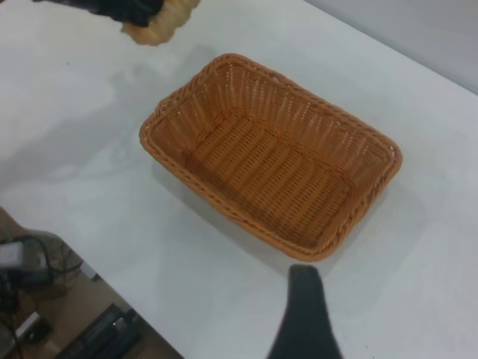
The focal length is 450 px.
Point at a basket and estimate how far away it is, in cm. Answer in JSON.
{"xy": [287, 164], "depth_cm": 63.9}
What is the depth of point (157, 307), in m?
0.566
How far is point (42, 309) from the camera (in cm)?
140.9
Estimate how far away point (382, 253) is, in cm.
58.7
